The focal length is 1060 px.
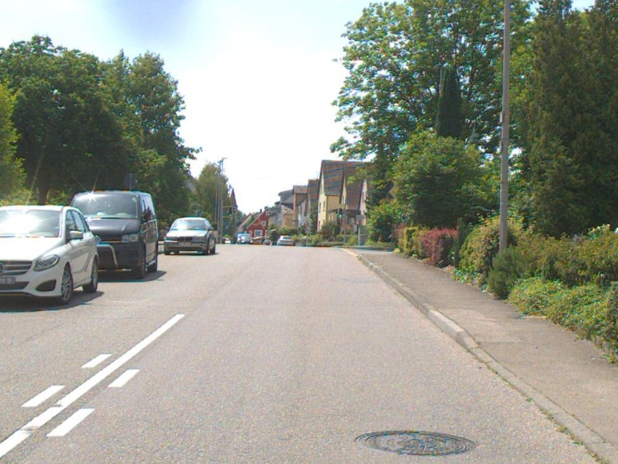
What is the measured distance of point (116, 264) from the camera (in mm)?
23622

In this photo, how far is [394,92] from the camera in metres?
64.0

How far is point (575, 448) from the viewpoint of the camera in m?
6.92

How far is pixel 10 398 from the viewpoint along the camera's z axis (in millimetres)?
8539

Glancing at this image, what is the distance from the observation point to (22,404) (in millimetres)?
8250

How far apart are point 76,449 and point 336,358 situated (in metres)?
4.68

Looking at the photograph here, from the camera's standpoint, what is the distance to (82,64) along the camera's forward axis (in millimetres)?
55453

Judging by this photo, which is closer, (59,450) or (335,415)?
(59,450)

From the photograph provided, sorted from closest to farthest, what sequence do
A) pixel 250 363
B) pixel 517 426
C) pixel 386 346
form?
pixel 517 426 < pixel 250 363 < pixel 386 346

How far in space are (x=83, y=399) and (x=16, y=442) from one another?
1529 millimetres

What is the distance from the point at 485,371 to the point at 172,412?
359cm

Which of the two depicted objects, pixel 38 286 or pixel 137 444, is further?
pixel 38 286

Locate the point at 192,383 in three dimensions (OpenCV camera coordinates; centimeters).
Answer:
(-102, 127, 951)

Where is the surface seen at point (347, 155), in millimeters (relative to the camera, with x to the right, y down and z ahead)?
(2374, -4475, 65079)

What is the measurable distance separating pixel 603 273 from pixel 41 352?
7180 mm

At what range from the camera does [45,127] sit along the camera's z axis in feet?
171

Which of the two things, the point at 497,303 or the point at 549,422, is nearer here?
the point at 549,422

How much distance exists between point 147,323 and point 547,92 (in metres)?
33.0

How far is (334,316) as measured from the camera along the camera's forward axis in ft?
52.5

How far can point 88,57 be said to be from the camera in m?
55.4

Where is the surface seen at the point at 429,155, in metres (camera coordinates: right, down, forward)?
(4.43, -2.69, 38.93)

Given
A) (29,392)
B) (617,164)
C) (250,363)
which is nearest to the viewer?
(29,392)

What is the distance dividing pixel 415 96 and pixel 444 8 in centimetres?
498
